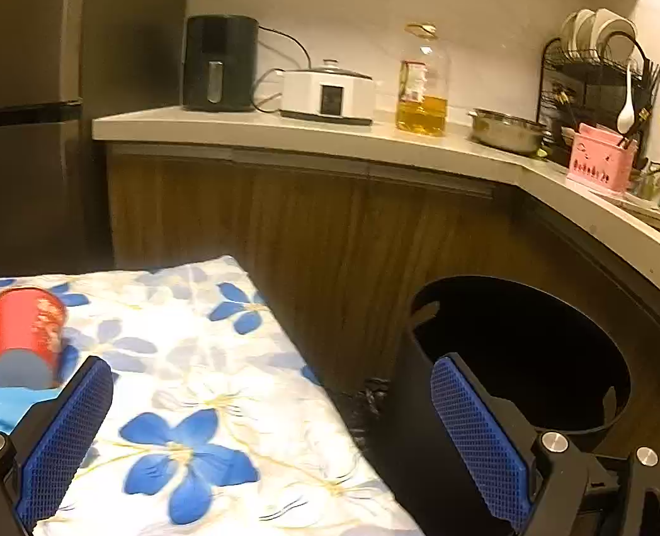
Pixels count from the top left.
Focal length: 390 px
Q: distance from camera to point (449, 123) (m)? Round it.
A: Depth: 1.24 m.
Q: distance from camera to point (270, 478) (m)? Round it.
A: Depth: 0.23 m.
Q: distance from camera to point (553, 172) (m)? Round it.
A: Depth: 0.80 m.
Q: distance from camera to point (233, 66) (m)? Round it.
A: Depth: 0.98 m.
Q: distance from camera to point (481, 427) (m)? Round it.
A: Depth: 0.08 m.
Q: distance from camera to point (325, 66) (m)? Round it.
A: Depth: 1.00 m.
